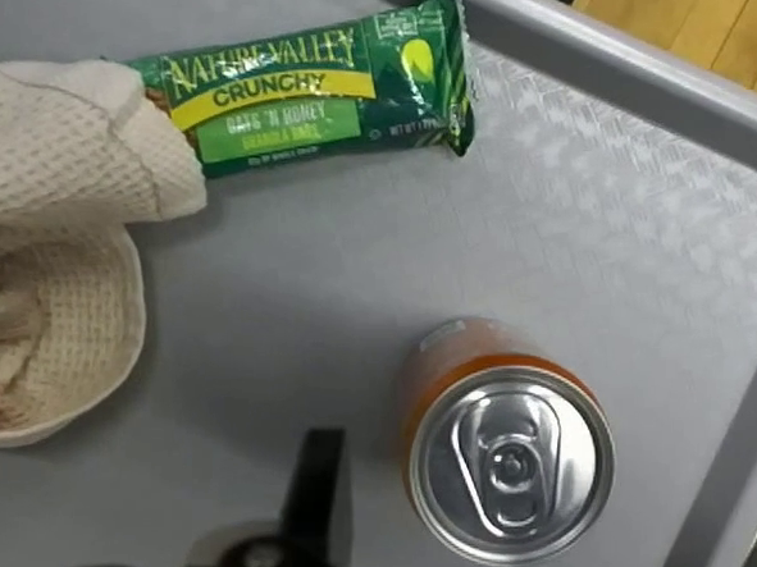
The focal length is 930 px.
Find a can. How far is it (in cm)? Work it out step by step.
Position in the image: (505, 431)
Opposite edges: (402, 445), (609, 435)
Span in pixels = √((609 - 402)² + (445 - 435)²) = 207 px
Physical span ≈ 5.4 cm
Depth = focal length · physical span / span in pixels = 930 · 5.4 / 207 = 24.3 cm
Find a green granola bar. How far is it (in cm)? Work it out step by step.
Position in the image: (351, 86)
Opposite edges: (186, 134), (464, 66)
Span in pixels = √((464 - 186)² + (134 - 66)²) = 286 px
Physical span ≈ 9.4 cm
Depth = focal length · physical span / span in pixels = 930 · 9.4 / 286 = 30.6 cm
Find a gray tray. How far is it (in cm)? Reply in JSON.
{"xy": [642, 223], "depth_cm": 33.7}
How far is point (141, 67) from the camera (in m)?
0.299
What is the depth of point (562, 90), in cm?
32.9
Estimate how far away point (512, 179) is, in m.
0.333
